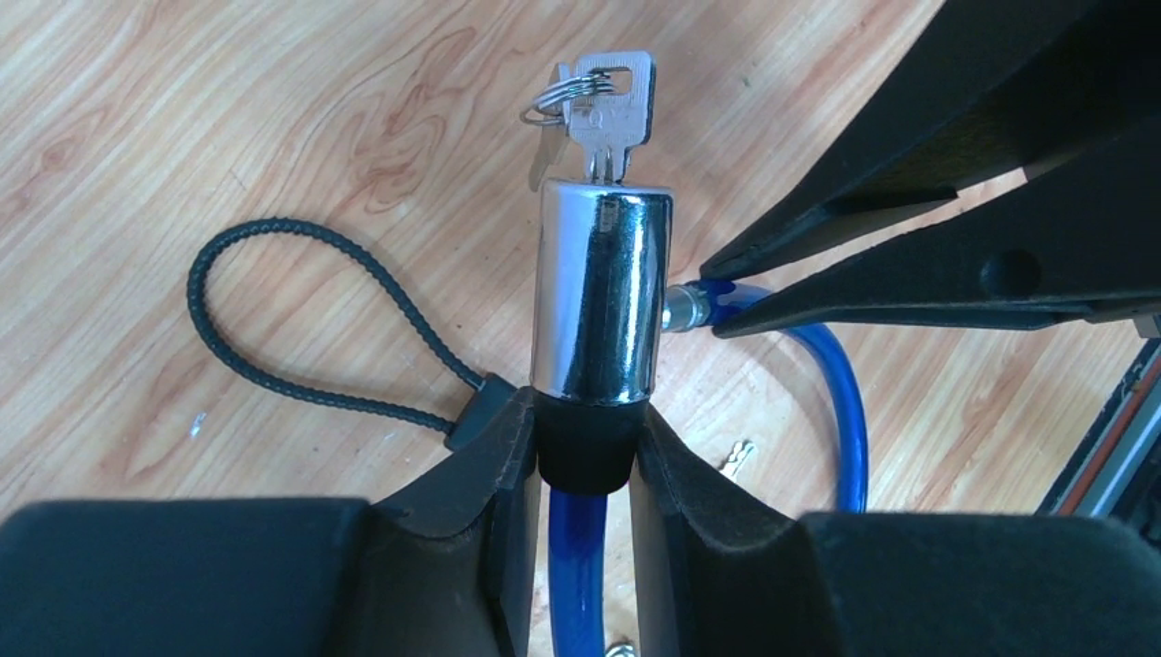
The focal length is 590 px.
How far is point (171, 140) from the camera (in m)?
0.20
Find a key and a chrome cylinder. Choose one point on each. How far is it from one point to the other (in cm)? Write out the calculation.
Key: pixel (611, 122), depth ≈ 10.7 cm
Chrome cylinder: pixel (603, 263), depth ≈ 10.2 cm
Offset in the image plane ≈ 2.6 cm
Depth offset = 10.7 - 10.2 = 0.5 cm
Total distance = √(offset in the image plane² + depth offset²) = √(2.6² + 0.5²) = 2.6 cm
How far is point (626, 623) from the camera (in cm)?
26.1
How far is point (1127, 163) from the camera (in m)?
0.07
